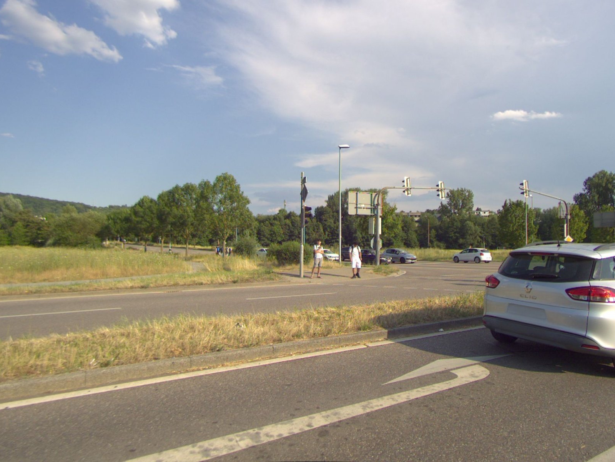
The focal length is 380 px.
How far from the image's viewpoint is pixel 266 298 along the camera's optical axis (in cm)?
997

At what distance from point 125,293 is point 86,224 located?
7460cm

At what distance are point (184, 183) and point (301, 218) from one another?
33.5 meters

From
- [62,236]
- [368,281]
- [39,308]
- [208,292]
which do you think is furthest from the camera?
[62,236]

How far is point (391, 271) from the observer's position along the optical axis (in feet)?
64.0

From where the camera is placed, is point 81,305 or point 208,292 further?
point 208,292

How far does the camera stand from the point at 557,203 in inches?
1356

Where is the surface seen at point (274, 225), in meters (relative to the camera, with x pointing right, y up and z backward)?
(-6.49, 0.98, -75.11)

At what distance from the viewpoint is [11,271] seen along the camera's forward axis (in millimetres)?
16679

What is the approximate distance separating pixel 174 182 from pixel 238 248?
59.6 feet

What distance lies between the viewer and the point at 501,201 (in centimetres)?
5937

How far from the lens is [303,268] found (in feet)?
61.8

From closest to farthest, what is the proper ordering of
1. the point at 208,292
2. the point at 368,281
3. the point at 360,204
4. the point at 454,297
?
the point at 454,297, the point at 208,292, the point at 368,281, the point at 360,204

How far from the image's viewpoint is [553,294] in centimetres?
399

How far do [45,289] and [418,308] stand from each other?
34.6ft

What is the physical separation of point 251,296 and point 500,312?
6923mm

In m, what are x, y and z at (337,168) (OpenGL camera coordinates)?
(1.96, 3.91, -24.73)

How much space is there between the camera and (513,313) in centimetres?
423

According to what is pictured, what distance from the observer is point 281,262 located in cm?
2277

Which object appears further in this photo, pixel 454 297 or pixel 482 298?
pixel 454 297

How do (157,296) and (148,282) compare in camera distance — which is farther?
(148,282)

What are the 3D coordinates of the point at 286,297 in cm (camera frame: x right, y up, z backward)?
(-56, -167, -992)

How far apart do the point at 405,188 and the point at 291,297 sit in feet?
65.5
